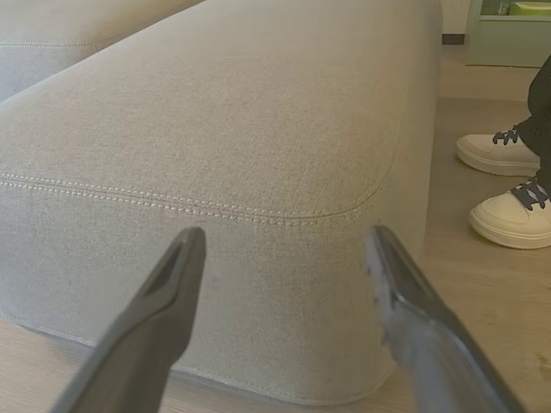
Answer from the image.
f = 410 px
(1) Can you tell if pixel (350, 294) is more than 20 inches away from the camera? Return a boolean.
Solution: false
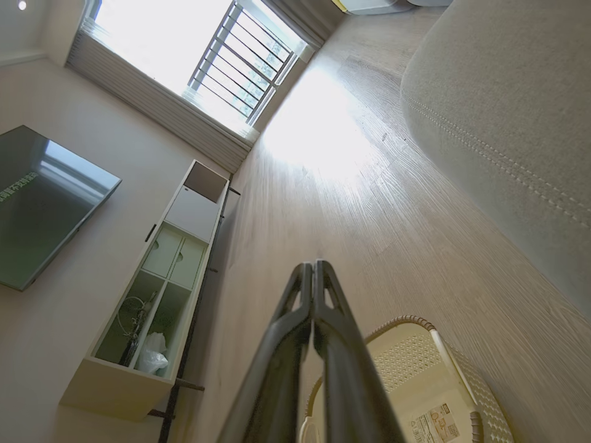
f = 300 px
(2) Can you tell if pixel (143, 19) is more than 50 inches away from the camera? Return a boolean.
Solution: true
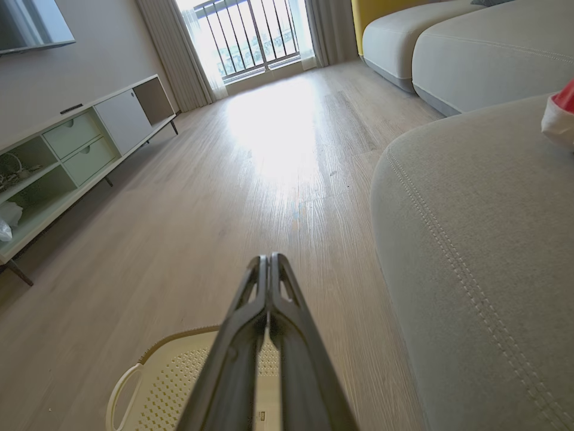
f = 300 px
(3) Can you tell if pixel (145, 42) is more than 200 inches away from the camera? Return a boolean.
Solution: false
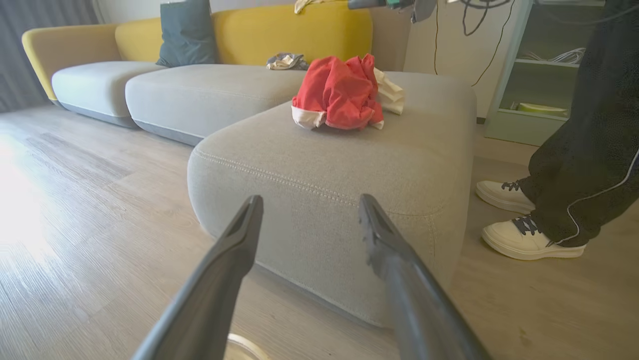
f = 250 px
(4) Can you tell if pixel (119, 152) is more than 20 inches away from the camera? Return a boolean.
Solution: true
